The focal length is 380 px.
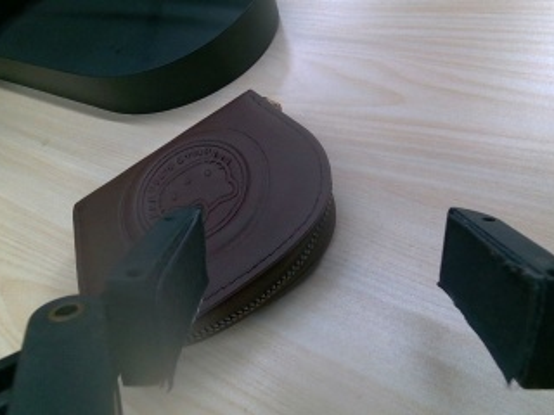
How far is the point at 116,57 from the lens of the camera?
283 mm

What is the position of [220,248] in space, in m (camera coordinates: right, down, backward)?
(-0.020, 0.015, -0.138)

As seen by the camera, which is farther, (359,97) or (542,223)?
(359,97)

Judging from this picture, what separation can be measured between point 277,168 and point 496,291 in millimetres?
93

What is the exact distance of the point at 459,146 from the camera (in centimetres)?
17.1

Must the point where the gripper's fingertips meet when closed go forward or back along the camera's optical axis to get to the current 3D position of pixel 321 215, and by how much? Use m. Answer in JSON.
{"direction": "forward", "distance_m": 0.028}

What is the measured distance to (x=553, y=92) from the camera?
174 millimetres

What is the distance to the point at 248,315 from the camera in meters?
0.153

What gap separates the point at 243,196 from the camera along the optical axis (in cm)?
14.7

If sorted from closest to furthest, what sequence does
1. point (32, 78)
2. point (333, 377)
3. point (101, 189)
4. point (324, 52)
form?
point (333, 377)
point (101, 189)
point (324, 52)
point (32, 78)

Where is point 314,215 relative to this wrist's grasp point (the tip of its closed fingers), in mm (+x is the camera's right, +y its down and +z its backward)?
(1, -4, -25)

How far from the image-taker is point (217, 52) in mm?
216

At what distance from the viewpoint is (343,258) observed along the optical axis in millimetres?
156

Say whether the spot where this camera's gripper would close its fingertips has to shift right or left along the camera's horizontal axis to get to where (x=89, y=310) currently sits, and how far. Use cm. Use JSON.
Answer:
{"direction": "left", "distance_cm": 4.5}

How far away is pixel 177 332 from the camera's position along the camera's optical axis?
0.078m

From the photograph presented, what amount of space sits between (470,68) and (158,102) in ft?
0.584

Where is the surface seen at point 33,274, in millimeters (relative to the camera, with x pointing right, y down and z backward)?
(-120, 33, -190)

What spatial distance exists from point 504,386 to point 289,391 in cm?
7.1

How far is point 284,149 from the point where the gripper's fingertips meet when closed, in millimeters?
52

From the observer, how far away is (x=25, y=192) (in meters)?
0.225

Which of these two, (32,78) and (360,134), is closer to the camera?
(360,134)

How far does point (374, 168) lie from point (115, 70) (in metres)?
0.206

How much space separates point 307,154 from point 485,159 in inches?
3.24

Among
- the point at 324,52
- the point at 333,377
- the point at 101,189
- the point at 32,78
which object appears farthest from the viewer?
the point at 32,78

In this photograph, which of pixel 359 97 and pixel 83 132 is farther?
pixel 83 132

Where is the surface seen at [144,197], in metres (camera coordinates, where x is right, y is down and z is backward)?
(-0.055, -0.004, -0.159)
